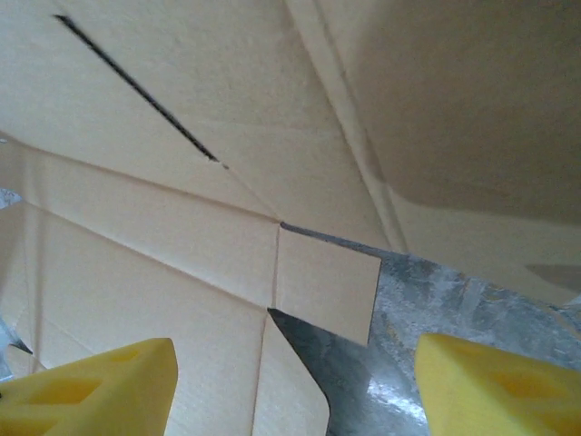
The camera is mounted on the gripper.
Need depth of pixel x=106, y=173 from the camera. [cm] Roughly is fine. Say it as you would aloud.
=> Twenty-five centimetres
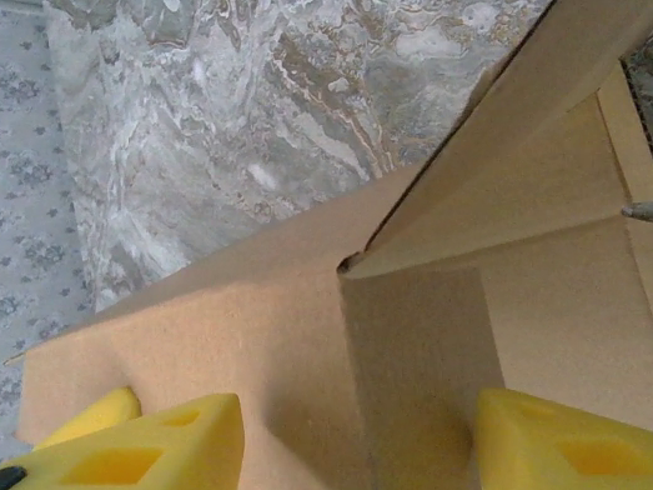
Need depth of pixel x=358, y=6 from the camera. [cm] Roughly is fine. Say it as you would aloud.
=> Twenty-six centimetres
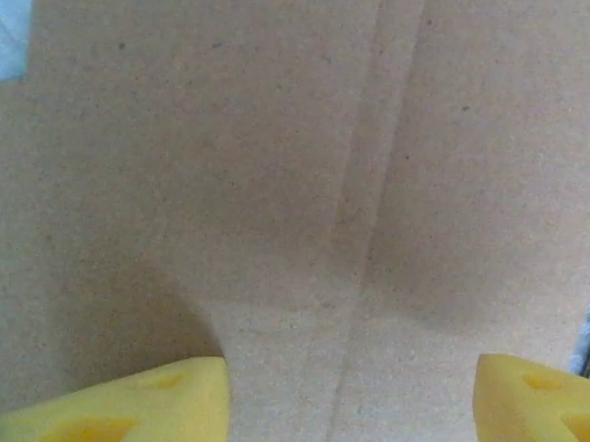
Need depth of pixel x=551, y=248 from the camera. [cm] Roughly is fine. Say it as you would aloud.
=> Ten centimetres
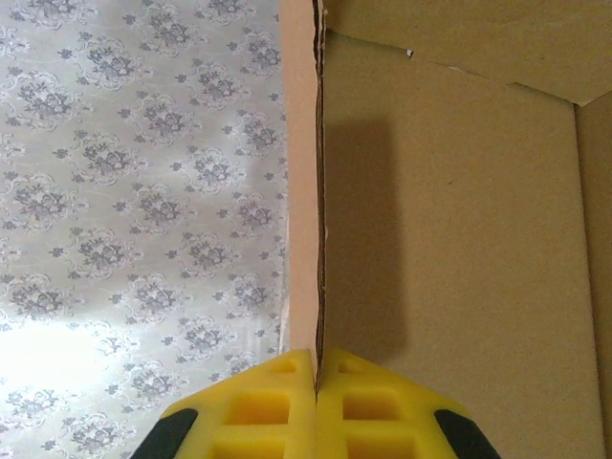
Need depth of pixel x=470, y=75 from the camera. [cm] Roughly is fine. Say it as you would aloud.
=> Fifteen centimetres
